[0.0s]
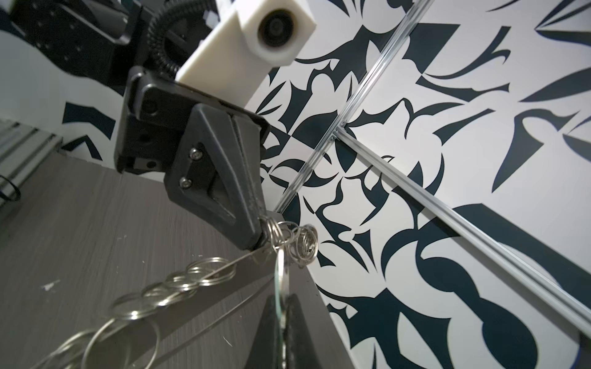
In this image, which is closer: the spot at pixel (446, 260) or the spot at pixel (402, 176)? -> spot at pixel (446, 260)
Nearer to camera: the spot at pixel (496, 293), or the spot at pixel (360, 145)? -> spot at pixel (496, 293)
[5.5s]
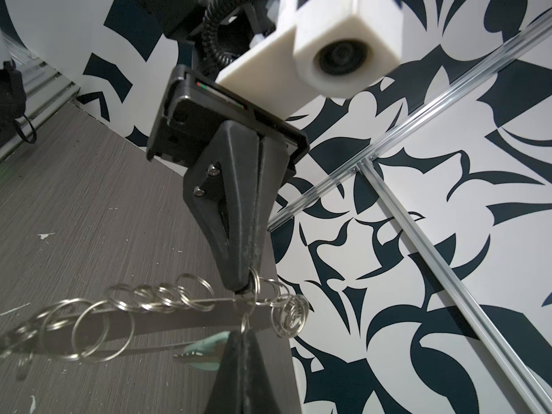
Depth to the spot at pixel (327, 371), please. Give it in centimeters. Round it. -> 60
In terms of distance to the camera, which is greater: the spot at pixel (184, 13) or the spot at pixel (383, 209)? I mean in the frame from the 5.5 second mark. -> spot at pixel (383, 209)
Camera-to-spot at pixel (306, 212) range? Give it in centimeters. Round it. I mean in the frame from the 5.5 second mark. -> 89
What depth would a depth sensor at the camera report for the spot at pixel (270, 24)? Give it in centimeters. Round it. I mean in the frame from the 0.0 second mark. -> 11
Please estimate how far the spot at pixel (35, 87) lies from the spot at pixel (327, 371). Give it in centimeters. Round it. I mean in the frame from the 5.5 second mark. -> 90
